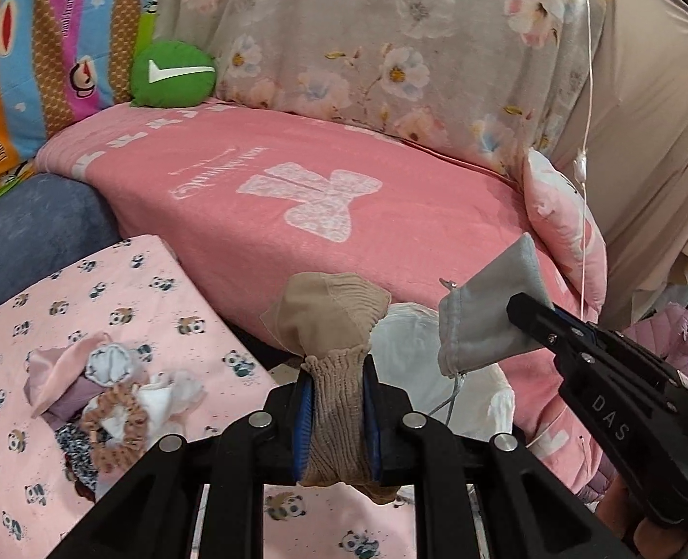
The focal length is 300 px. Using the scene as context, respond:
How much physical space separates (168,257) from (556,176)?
0.90m

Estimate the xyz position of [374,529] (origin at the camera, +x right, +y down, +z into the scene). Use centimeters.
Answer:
(3.0, 23.1, 20.4)

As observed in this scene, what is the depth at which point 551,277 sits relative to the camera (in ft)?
1.76

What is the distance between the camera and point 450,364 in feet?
0.64

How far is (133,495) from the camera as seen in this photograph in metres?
0.04

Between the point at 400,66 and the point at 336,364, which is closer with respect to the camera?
the point at 336,364

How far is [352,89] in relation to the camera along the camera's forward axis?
830 mm

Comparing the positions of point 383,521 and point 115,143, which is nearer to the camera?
point 383,521

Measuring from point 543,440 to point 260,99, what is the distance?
1.30 m

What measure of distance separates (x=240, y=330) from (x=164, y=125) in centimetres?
64.0

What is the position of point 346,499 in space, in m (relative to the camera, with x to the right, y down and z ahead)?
(0.003, 0.204, 0.224)

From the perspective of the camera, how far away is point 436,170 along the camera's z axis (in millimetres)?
767

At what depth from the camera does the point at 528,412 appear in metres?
0.41

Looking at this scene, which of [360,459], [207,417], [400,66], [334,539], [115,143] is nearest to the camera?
[360,459]

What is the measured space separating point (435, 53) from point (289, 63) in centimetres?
47.8

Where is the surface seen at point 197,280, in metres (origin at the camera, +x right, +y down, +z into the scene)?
(-0.276, 0.001, 0.519)

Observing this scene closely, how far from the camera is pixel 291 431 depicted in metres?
0.07

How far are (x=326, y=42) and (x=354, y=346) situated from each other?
3.268 ft

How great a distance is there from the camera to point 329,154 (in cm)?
68.2

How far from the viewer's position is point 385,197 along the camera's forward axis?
1.902 feet

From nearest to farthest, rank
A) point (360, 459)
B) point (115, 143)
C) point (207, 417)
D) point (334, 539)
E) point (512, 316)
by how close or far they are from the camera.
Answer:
point (360, 459)
point (512, 316)
point (334, 539)
point (207, 417)
point (115, 143)

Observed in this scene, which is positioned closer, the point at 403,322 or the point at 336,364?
the point at 336,364

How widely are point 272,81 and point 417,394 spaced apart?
1065 millimetres
